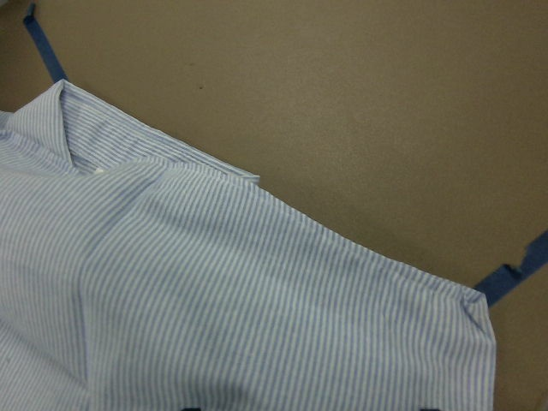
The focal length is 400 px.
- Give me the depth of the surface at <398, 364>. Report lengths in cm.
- about 15.0 cm
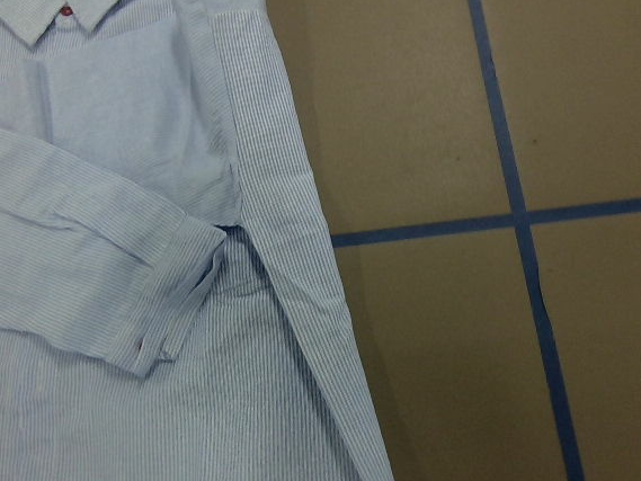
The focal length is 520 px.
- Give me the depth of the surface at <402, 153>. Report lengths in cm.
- about 38.4 cm
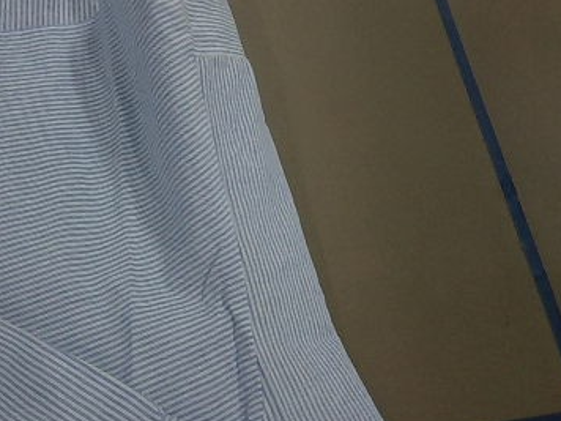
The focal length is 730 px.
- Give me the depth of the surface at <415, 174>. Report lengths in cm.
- about 41.0 cm
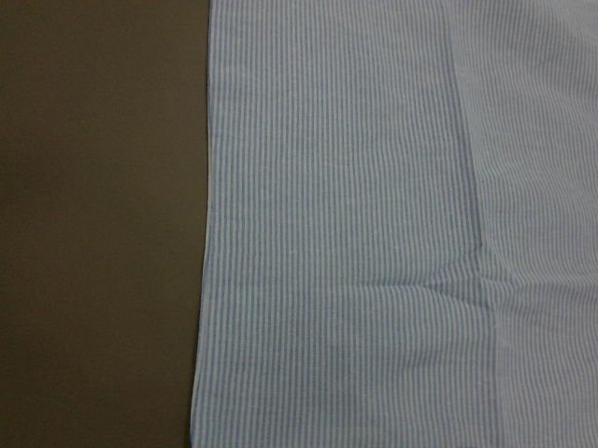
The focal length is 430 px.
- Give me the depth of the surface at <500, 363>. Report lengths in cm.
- about 19.9 cm
